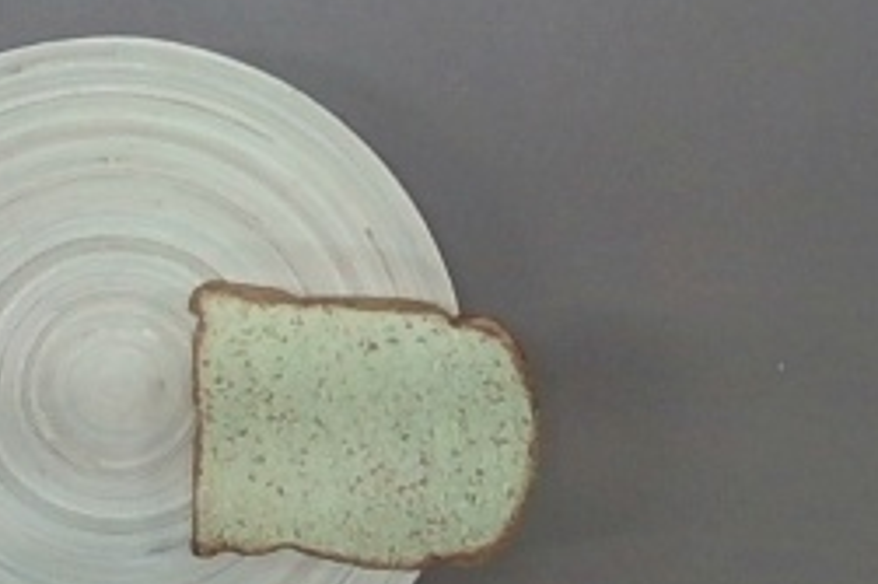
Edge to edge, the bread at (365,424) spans 14 cm.
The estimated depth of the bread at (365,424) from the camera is 55 cm.
